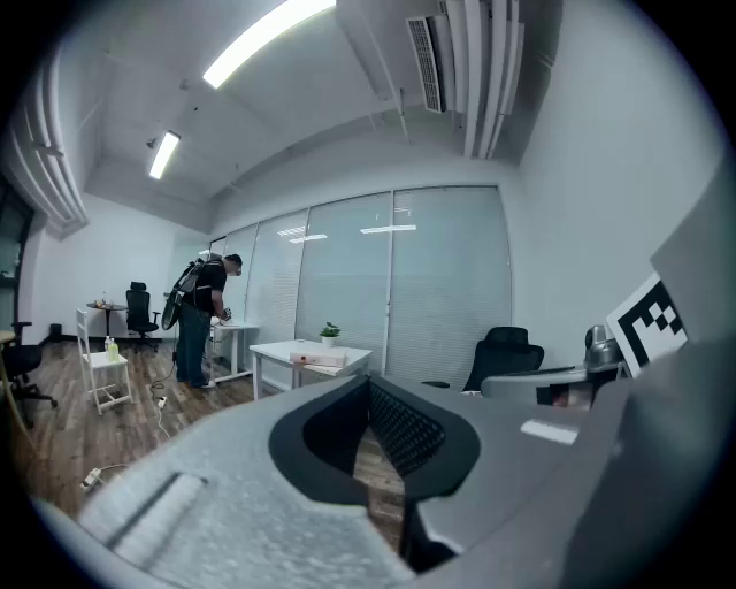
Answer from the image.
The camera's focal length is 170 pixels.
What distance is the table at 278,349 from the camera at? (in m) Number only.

1.23

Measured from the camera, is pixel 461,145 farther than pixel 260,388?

yes

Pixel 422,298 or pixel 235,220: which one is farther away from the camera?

pixel 235,220

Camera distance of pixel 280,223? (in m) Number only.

2.32

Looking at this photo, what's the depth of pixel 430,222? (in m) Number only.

1.59

